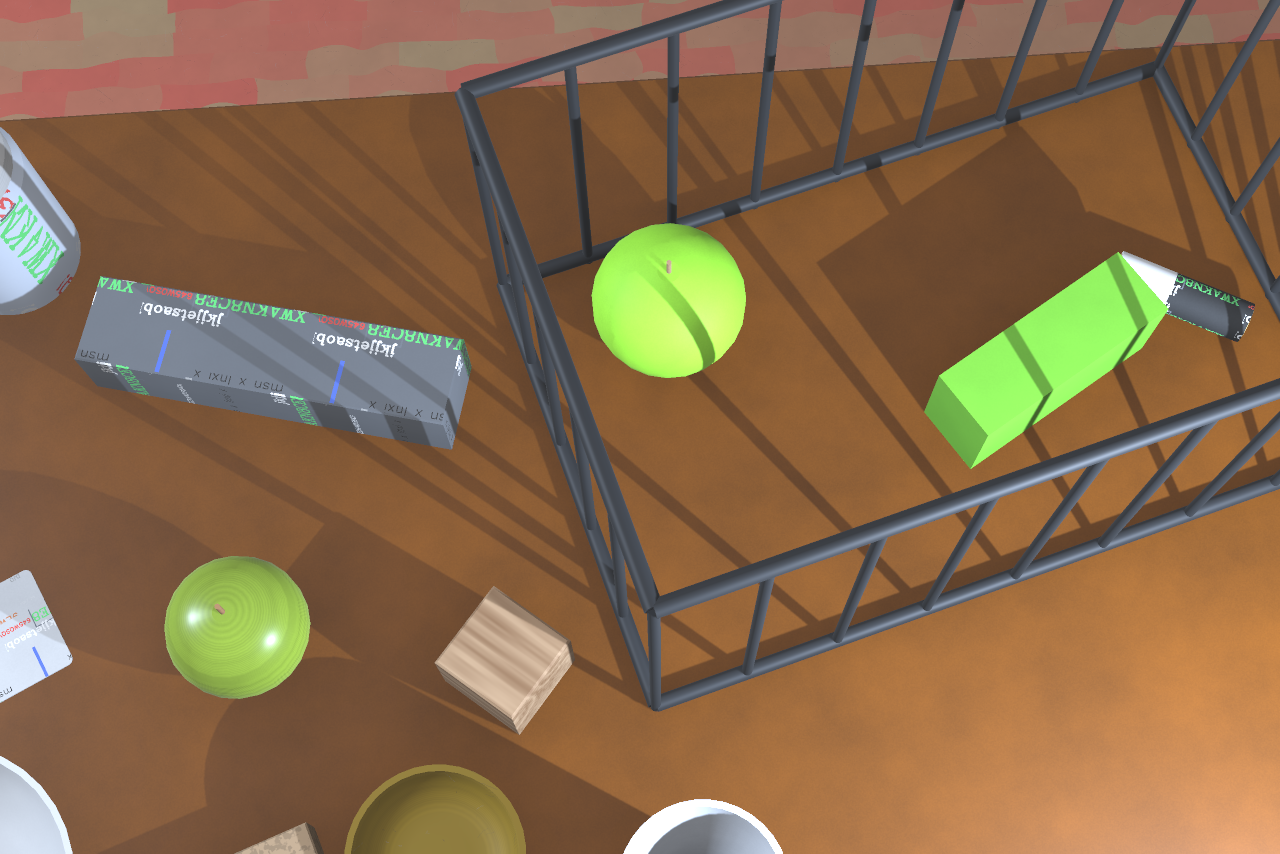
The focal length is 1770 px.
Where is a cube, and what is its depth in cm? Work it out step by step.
Location: (506, 660)
Edges: (462, 627), (550, 692)
Apparent size = √((550 - 462)² + (692 - 627)²) = 109 px
Real size ≈ 5.2 cm
Depth = focal length · real size / apparent size = 1770 · 5.2 / 109 = 84.4 cm
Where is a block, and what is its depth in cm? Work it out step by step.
Location: (1044, 359)
Edges: (941, 432), (1147, 286)
Apparent size = √((1147 - 941)² + (432 - 286)²) = 252 px
Real size ≈ 12.1 cm
Depth = focal length · real size / apparent size = 1770 · 12.1 / 252 = 85.0 cm
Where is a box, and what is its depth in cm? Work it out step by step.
Location: (275, 362)
Edges: (84, 327), (464, 395)
Apparent size = √((464 - 84)² + (395 - 327)²) = 386 px
Real size ≈ 18.9 cm
Depth = focal length · real size / apparent size = 1770 · 18.9 / 386 = 86.7 cm
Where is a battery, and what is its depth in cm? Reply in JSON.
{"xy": [1195, 299], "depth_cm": 88.2}
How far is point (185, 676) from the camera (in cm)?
80.8
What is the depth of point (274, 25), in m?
2.026
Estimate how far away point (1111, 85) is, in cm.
93.7
